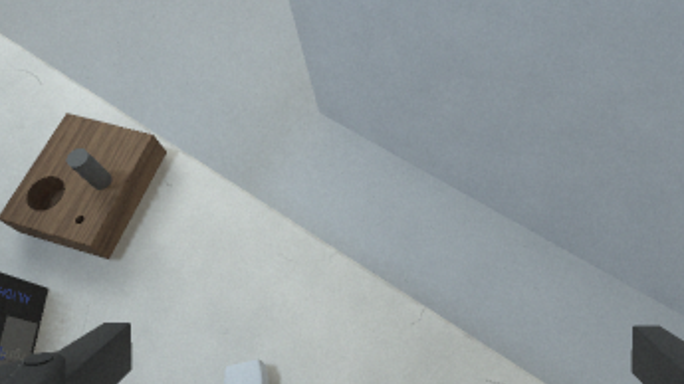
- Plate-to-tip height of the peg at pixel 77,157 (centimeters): 2.6
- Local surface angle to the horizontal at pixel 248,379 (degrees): 2
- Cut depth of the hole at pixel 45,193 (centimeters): 1.4
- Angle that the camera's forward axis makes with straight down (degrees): 26
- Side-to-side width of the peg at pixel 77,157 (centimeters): 1.0
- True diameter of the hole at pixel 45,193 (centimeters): 2.0
